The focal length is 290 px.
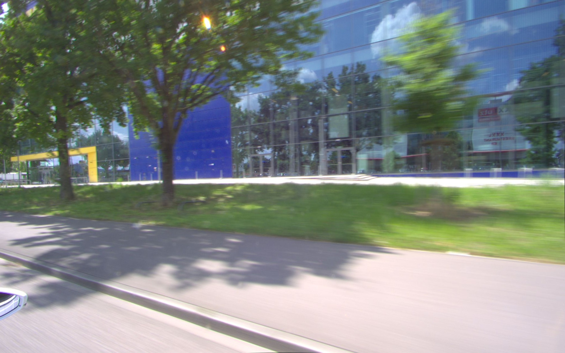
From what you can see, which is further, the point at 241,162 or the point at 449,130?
the point at 241,162

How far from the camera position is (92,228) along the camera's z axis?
8.12 m

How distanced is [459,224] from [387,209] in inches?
79.7

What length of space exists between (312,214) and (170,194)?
7.18 metres

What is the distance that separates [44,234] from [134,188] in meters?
11.9

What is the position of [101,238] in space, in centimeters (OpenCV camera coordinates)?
(-427, 129, 683)

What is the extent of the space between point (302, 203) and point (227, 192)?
6.44 meters

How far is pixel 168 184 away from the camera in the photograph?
12.1 meters

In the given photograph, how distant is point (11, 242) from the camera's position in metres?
6.66

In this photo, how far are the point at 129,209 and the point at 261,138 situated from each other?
3340cm

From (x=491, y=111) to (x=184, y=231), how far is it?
2204cm

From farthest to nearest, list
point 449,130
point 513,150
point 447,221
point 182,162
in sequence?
1. point 182,162
2. point 513,150
3. point 449,130
4. point 447,221

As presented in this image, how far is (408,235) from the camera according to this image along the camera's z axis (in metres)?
5.52

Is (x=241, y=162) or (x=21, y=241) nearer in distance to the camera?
(x=21, y=241)

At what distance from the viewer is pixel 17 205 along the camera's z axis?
14.5 meters

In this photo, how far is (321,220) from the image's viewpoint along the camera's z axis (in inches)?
261

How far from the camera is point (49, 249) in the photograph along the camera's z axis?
5982mm

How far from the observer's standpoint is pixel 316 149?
45027 mm

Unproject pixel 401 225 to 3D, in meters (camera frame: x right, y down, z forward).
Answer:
(2.43, 0.86, 5.93)

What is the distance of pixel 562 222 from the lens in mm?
5692

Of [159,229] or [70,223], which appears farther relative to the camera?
[70,223]

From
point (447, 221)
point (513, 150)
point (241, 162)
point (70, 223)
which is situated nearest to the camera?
point (447, 221)

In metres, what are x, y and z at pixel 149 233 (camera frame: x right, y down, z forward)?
(-3.30, 1.22, 7.11)
